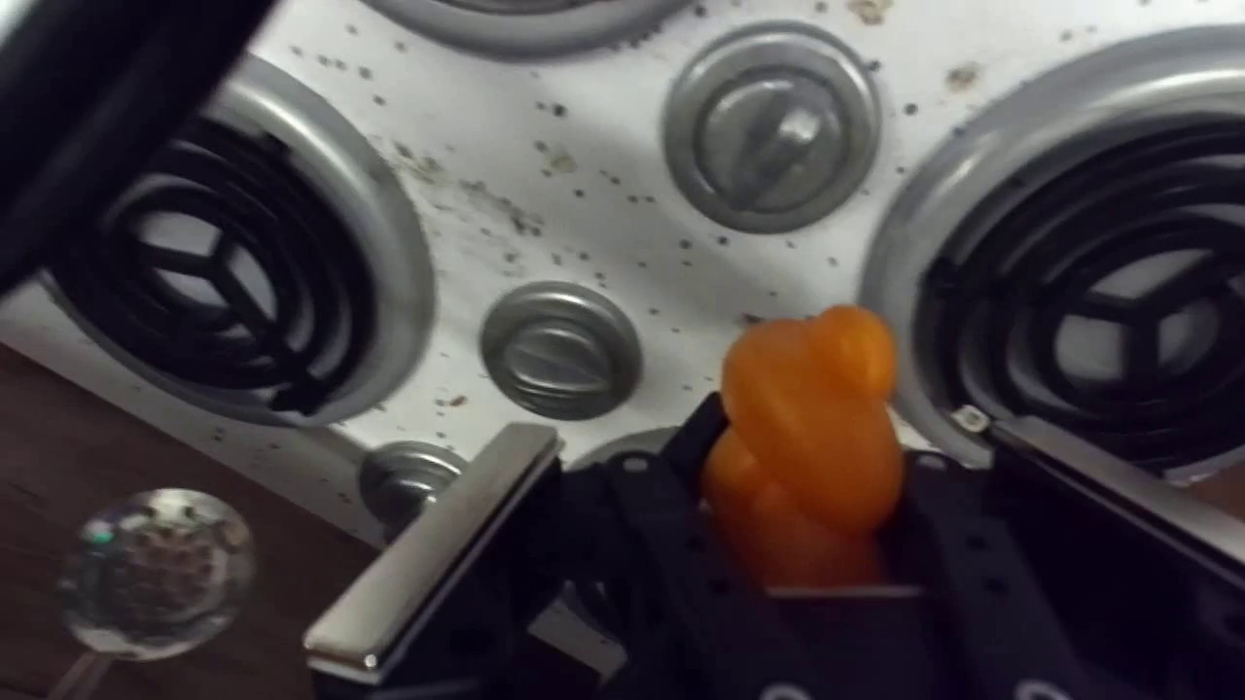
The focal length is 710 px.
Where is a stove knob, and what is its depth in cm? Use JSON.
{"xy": [771, 108], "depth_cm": 17.5}
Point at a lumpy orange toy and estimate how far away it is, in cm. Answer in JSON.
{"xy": [805, 460], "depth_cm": 11.7}
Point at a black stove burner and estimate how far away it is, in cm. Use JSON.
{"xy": [283, 346], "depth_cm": 23.4}
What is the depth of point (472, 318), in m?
0.23
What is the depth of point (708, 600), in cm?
8.6
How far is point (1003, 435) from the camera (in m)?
0.14
